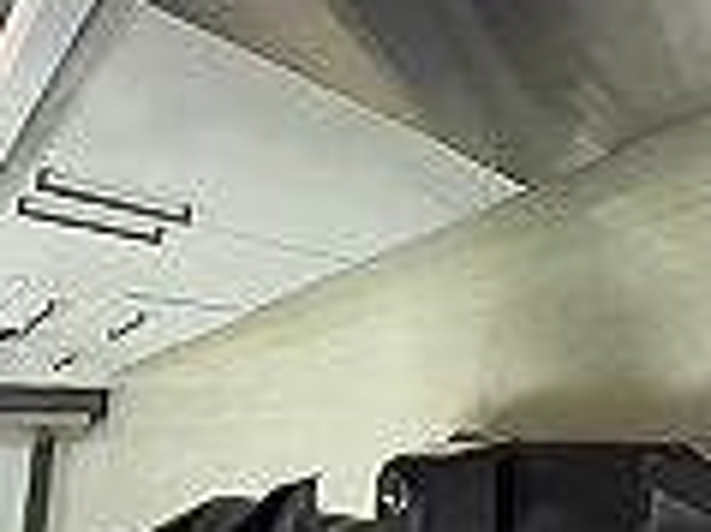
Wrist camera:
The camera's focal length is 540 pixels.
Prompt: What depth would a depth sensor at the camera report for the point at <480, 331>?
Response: In camera coordinates, the point at <480, 331> has a depth of 43.3 inches.

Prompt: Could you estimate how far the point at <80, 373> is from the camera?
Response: Along the camera's viewing axis, the point at <80, 373> is 96.4 inches out.

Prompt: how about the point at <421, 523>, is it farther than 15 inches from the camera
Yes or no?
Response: Yes.

